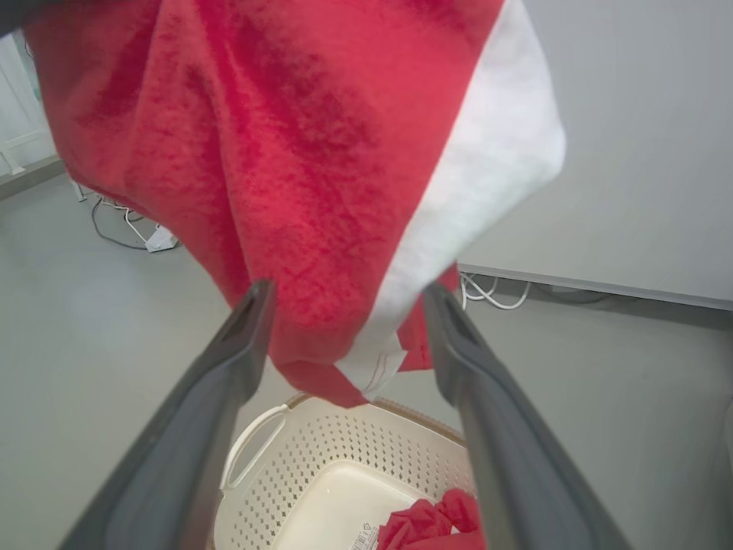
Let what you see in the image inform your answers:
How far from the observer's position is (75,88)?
0.107m

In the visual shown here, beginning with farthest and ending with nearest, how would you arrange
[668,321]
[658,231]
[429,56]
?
[668,321] > [658,231] > [429,56]

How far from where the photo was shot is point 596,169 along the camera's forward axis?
0.578 m

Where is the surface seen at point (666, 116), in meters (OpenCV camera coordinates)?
(0.406, -0.215, 0.502)

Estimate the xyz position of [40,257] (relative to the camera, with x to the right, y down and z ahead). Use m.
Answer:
(-1.207, -0.063, 1.307)

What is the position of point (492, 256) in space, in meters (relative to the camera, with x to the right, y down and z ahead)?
(0.248, -0.037, 0.748)

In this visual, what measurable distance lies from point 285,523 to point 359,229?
1.710ft

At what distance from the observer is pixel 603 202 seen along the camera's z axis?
0.602 meters

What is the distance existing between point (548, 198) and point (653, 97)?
193 millimetres

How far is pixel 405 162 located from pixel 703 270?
73.0 centimetres

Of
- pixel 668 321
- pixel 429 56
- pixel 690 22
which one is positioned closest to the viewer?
pixel 429 56

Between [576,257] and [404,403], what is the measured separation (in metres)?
0.400

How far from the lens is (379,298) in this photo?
106 millimetres

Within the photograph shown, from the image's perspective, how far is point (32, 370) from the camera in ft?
2.723

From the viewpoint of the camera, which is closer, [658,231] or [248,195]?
[248,195]

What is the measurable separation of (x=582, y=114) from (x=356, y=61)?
0.577 metres

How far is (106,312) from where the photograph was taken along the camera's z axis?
3.191ft

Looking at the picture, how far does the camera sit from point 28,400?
75.9 cm

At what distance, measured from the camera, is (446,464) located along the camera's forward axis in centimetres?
43.5

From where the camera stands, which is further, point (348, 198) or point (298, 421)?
point (298, 421)

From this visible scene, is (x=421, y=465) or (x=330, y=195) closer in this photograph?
(x=330, y=195)

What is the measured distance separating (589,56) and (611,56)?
0.028 metres

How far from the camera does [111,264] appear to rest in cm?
117.7
